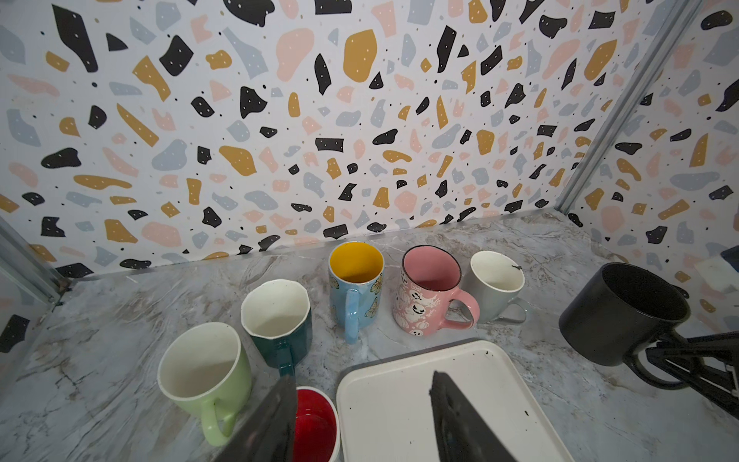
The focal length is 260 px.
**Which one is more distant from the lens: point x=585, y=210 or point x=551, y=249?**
Point x=585, y=210.

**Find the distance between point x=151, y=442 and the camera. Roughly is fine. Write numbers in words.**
Thirty-one centimetres.

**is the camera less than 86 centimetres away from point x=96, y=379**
Yes.

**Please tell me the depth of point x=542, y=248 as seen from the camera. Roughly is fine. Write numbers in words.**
Sixty-one centimetres.

